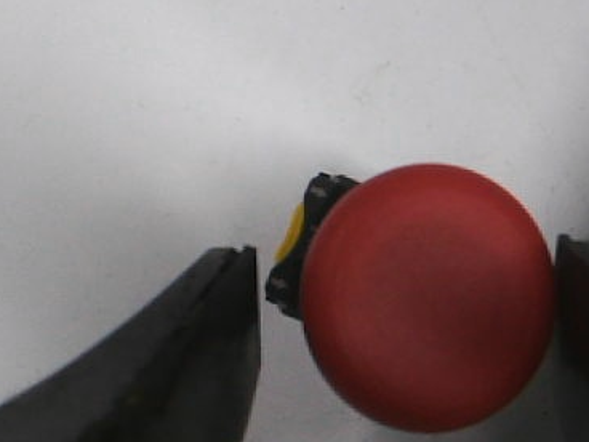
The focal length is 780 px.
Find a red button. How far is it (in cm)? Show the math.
Pixel: (426, 287)
Edge pixels: (427, 165), (427, 429)
Apparent size = 429 - 165 = 264 px
True size ≈ 3.8 cm
Distance = focal length · true size / apparent size = 780 · 3.8 / 264 = 11.2 cm
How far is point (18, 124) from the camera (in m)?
0.17
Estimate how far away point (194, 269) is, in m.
0.11
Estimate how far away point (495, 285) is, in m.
0.12
